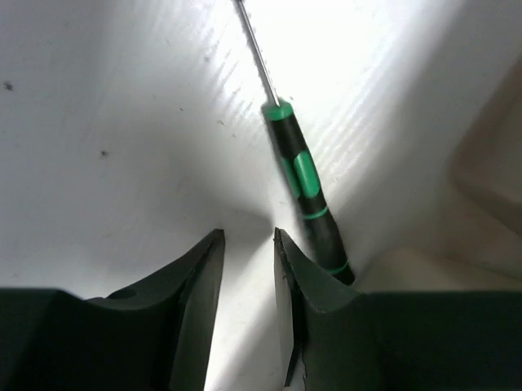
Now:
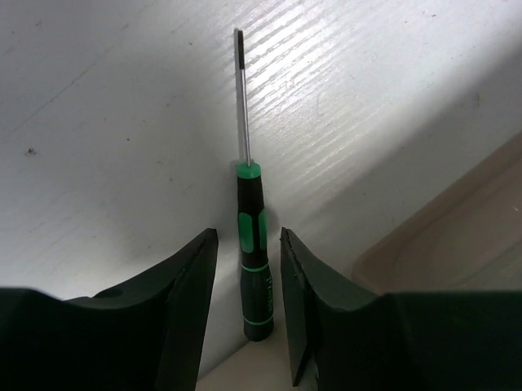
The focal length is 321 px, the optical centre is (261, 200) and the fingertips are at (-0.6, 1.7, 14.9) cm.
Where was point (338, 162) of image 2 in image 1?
[396, 56]
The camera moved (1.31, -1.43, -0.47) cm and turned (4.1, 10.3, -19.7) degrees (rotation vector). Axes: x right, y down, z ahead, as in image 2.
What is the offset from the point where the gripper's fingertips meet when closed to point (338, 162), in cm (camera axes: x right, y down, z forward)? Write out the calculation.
Same point in image 1: (396, 56)
Lens distortion: small
With the camera's turn undone = (396, 56) rotated by (-4.1, -10.3, 19.7) degrees = (363, 130)
Parallax in y = 130 - 162 = -32 px
Pixels from centre = 130 - 200 = -70 px
Depth = (focal length * move down - pixels from centre * move ahead) / parallax = (321 * (-1.43) - (-70) * (-0.47)) / (-32) = (-459.03 - 32.9) / (-32) = -491.93 / (-32) = 15.4 cm
Right of the camera = (x - centre x) * depth / focal length = (338 - 261) * 15.4 / 321 = 3.7 cm
Down from the camera = (y - centre y) * depth / focal length = (162 - 200) * 15.4 / 321 = -1.8 cm
From the fingertips = (right, down, depth) - fingertips = (3.7, -1.8, 15.4) - (-0.6, 1.7, 14.9) = (4.3, -3.5, 0.5) cm
Between the fingers? no
